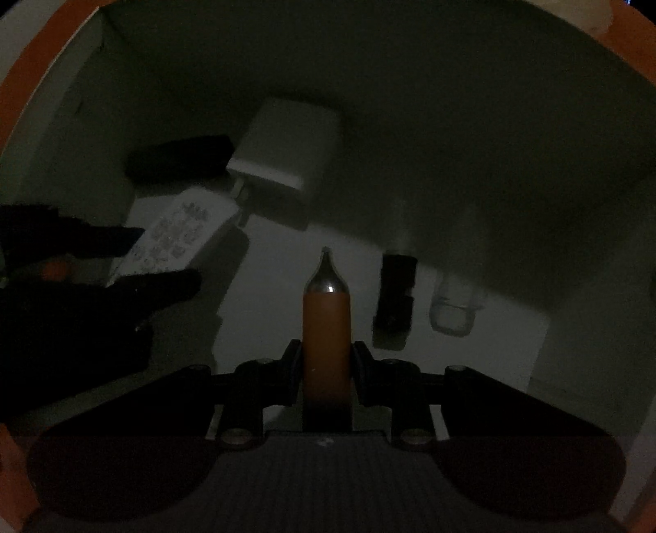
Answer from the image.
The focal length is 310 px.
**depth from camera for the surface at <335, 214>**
Approximately 0.176 meters.

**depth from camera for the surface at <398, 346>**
Approximately 0.165 meters.

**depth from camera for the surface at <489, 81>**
Approximately 0.093 meters.

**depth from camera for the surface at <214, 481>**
Approximately 0.041 meters.

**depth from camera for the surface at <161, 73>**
Approximately 0.164 meters.

